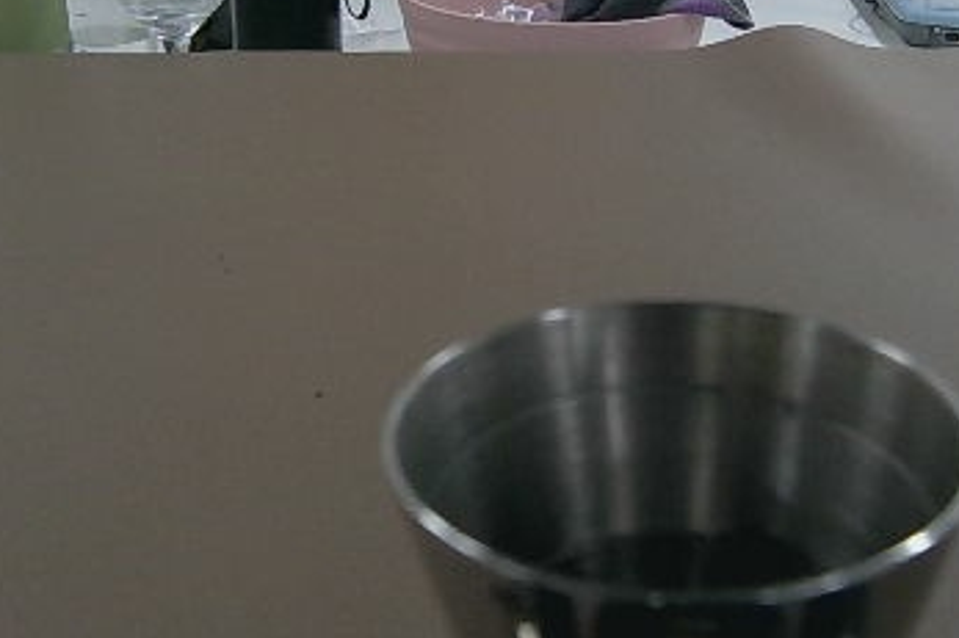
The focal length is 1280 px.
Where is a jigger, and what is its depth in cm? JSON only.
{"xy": [686, 512], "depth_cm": 12.0}
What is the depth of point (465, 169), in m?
0.48
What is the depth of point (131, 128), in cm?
51.1
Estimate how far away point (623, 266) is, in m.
0.41
